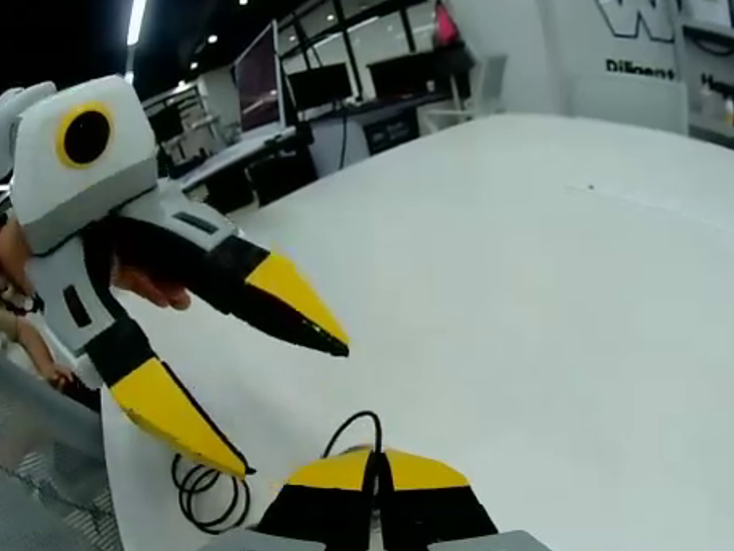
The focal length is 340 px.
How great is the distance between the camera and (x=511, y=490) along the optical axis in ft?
0.413

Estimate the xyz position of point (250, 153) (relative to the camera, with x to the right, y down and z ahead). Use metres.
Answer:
(-0.227, -0.235, 0.603)

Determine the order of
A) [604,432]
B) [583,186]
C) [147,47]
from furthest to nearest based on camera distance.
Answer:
[147,47] > [583,186] > [604,432]

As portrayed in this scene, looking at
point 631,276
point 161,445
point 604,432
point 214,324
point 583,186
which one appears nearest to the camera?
point 604,432

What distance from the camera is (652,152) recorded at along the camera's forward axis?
451 mm

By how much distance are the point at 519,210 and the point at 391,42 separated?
12.415 ft

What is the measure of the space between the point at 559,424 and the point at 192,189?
635 millimetres

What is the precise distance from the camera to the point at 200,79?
428.4 cm

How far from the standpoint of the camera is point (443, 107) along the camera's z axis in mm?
2123

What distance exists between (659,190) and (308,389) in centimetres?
48.5

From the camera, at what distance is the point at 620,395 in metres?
0.144

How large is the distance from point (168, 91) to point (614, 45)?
5.622m

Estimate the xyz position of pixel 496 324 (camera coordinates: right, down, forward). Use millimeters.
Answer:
(89, 34, 222)

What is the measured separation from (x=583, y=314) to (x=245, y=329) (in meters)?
0.276

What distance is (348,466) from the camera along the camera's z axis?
3.44 inches

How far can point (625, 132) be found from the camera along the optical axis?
23.01 inches

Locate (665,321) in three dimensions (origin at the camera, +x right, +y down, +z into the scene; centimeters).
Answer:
(21.1, 3.2, 17.0)

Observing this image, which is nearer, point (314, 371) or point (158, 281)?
point (158, 281)

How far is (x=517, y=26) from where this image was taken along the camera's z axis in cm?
151.9

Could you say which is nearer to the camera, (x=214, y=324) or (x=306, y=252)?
(x=214, y=324)

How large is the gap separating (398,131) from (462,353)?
7.061 ft

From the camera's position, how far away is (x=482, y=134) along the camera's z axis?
0.713m
